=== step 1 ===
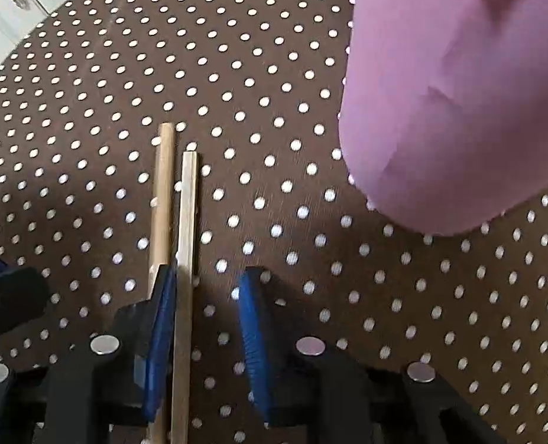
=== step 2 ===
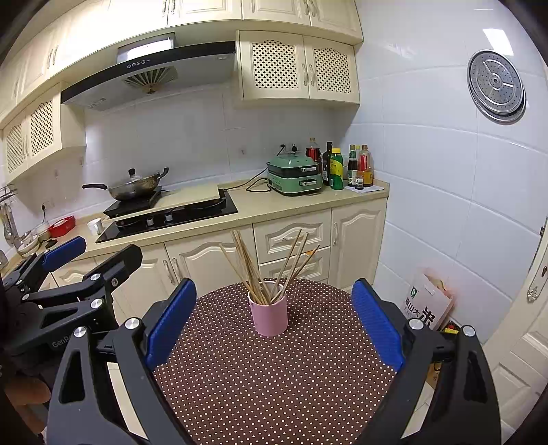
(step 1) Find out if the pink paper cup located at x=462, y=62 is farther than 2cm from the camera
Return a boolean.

True

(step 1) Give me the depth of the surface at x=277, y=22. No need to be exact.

Around 15cm

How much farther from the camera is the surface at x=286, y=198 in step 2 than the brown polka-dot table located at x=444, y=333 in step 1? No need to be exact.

95cm

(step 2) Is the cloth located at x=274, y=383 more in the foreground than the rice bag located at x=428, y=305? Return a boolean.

True

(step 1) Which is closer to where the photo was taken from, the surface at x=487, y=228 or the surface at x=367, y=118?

The surface at x=367, y=118

